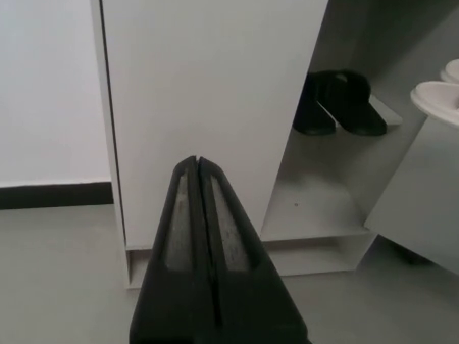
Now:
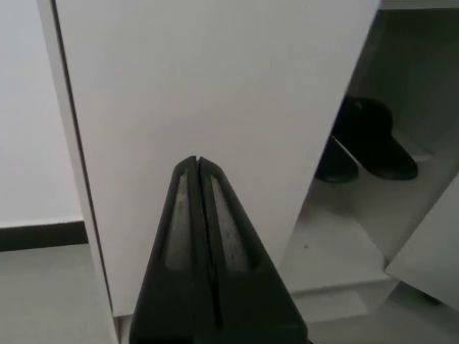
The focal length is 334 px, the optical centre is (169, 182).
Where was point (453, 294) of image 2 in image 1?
[418, 240]
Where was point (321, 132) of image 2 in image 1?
[298, 80]
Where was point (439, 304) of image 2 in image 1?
[415, 263]
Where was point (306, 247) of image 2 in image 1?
[296, 204]
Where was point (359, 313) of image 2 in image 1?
[343, 267]
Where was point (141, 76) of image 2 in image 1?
[163, 27]
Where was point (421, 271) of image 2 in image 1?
[392, 220]
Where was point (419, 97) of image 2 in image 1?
[392, 71]
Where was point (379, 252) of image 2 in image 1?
[357, 208]
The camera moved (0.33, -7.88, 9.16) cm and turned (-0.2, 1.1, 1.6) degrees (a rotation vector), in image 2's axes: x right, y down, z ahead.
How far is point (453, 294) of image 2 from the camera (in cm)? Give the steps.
Same point in image 1: (418, 240)
Lens distortion: too large to triangulate
Depth ≈ 47.9 cm
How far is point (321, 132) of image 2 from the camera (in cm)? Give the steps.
Same point in image 1: (298, 80)
Lens distortion: small
Without the rotation = (298, 80) rotated by (0.2, -1.1, -1.6) degrees = (288, 76)
Disparity in y = 76 - 132 = -56 px
Pixels from centre = 76 - 182 = -106 px
Depth = (focal length × move down - pixels from centre × move ahead) / disparity = (334 × (-7.88) - (-106) × 9.16) / (-56) = (-2631.92 - (-970.96)) / (-56) = -1660.96 / (-56) = 29.7 cm
